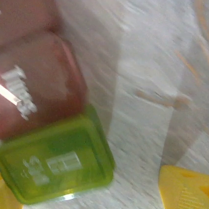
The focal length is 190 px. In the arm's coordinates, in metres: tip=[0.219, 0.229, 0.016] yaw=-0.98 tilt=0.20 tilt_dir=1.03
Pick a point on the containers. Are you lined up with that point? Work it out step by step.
Containers: at (31, 108)
Going straight down, the gripper lands at: (93, 171)
Offset right in the image ≈ -0.018 m
Offset up in the image ≈ 0.041 m
Image right, in the arm's axes = (cos(yaw), sin(yaw)) = (cos(-0.98), sin(-0.98)) = (0.557, -0.830)
Image up, in the arm's axes = (-sin(yaw), cos(yaw)) = (0.830, 0.557)
Move = offset right · image right + offset up · image up = -0.018 · (0.557, -0.830) + 0.041 · (0.830, 0.557) = (0.024, 0.038) m
Goal = tip + move = (0.219, 0.229) + (0.024, 0.038) = (0.243, 0.267) m
Distance to move = √(0.024² + 0.038²) = 0.045 m
Lined up (within 0.02 m)? 0.045 ≥ 0.02, so no
